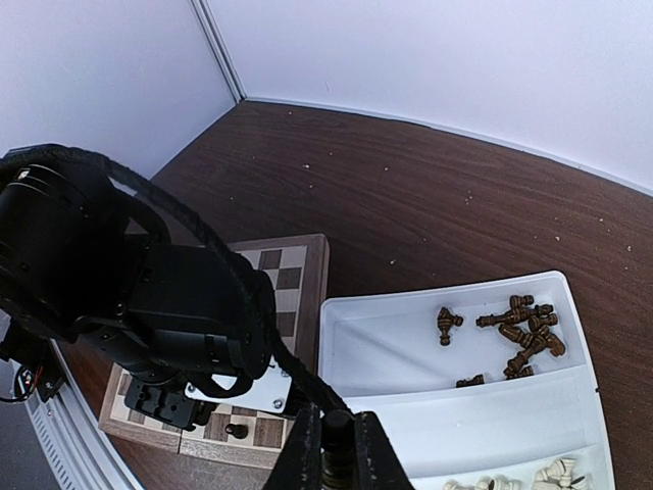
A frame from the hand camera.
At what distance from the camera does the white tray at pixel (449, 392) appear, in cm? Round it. about 30 cm
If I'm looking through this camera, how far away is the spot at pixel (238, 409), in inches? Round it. about 13 in
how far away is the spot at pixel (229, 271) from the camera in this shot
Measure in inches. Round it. about 6 in
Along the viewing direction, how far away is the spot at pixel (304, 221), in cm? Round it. about 51 cm
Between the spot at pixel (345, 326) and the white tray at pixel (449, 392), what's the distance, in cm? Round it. about 14 cm
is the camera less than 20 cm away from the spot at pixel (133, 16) nope
